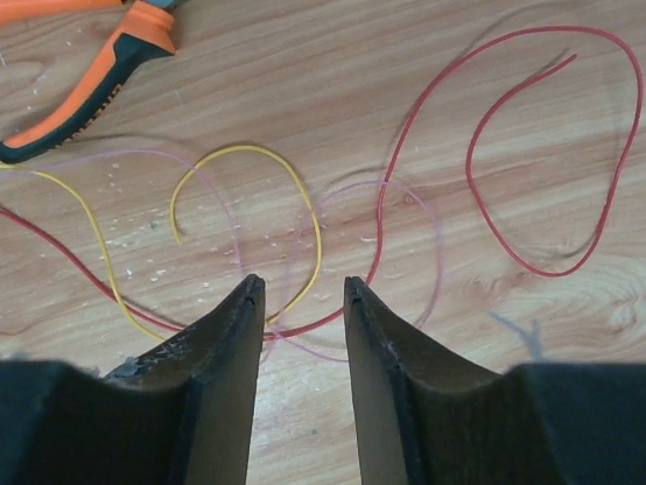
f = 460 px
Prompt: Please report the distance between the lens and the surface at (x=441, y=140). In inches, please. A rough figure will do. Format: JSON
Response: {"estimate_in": 9}

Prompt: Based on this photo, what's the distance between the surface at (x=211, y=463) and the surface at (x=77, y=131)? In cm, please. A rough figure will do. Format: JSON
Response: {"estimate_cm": 17}

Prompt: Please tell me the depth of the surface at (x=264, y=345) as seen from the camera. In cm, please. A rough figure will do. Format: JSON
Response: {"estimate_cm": 23}

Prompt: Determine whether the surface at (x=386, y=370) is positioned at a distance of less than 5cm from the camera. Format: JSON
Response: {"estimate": false}

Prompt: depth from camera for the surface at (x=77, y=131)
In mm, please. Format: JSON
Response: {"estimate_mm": 190}

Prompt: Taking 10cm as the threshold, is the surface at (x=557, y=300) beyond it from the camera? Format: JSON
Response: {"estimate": true}

